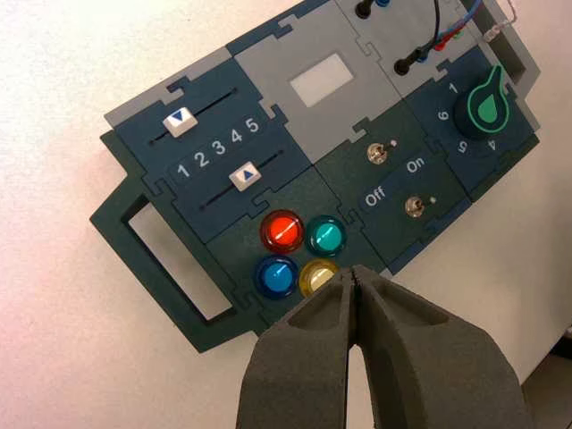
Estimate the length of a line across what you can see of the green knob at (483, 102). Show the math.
True span ≈ 4.3 cm
Endpoints: (472, 89), (505, 126)
Span in the image = sqrt((505 - 472)^2 + (126 - 89)^2) = 50 px
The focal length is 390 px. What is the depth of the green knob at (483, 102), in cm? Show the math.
Distance = focal length * true span / span in the image = 390 * 4.3 / 50 = 33.5 cm
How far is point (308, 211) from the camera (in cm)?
29.8
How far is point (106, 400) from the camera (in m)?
0.316
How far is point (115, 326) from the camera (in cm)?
32.2
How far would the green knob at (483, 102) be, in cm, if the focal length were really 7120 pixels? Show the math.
Distance = focal length * true span / span in the image = 7120 * 4.3 / 50 = 612.3 cm
